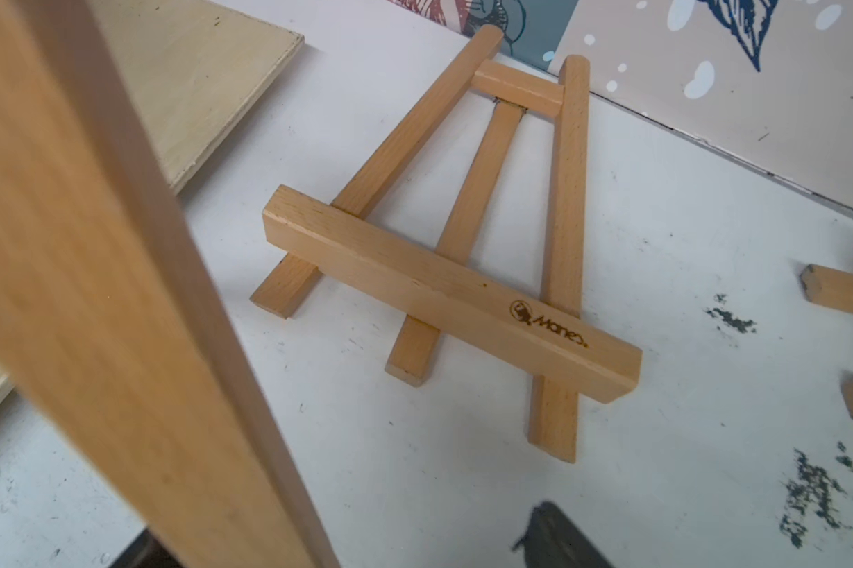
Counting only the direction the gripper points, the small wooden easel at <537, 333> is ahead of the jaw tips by 0.12 m.
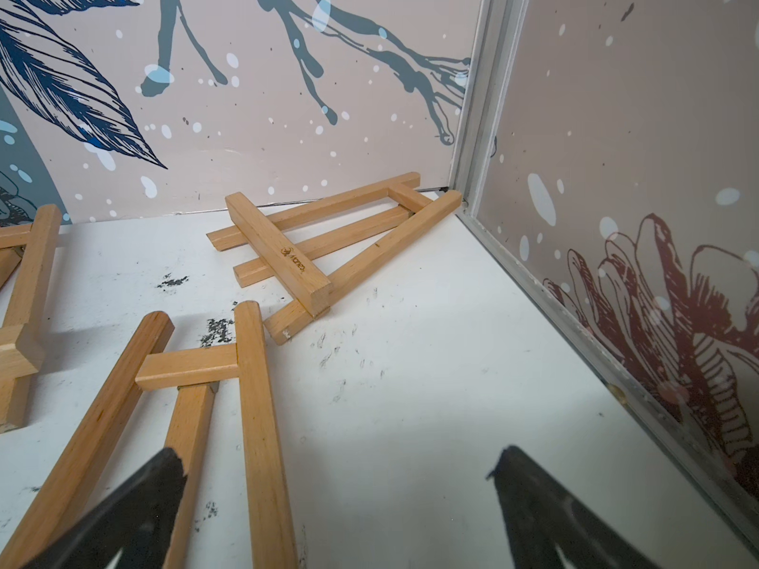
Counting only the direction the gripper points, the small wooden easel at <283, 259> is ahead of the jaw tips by 0.18 m.
